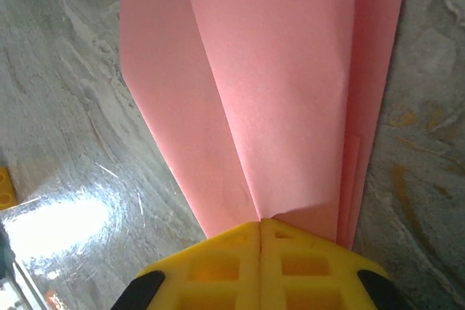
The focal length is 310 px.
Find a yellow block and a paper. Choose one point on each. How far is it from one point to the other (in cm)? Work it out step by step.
Yellow block: at (8, 194), depth ≈ 23.2 cm
Paper: at (241, 67), depth ≈ 8.6 cm
Offset in the image plane ≈ 19.5 cm
Depth offset = 23.2 − 8.6 = 14.6 cm
Total distance = √(offset in the image plane² + depth offset²) = √(19.5² + 14.6²) = 24.4 cm
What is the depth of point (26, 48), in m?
0.176
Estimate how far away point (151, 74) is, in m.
0.111
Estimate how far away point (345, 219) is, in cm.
7.8
